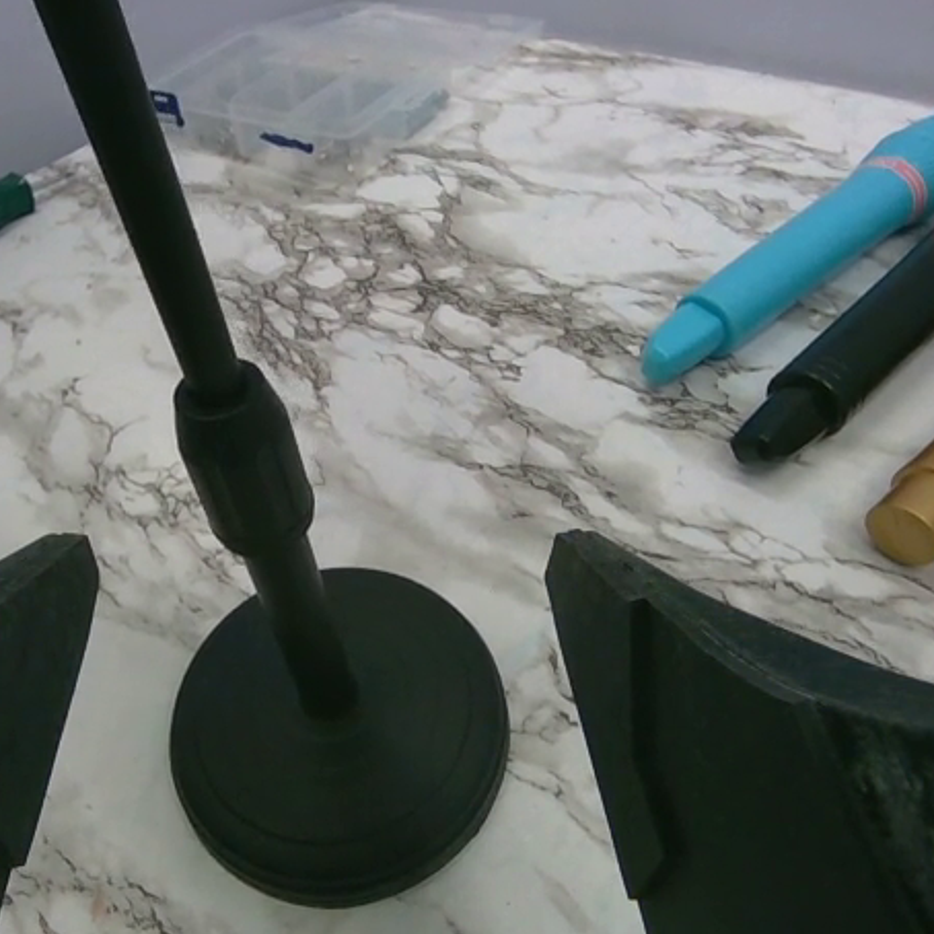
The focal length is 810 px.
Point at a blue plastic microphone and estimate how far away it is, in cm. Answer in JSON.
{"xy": [916, 167], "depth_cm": 38.2}
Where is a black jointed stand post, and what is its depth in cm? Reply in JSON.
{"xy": [340, 731], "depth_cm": 25.0}
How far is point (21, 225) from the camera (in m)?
0.546
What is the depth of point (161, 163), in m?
0.124
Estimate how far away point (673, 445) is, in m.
0.332
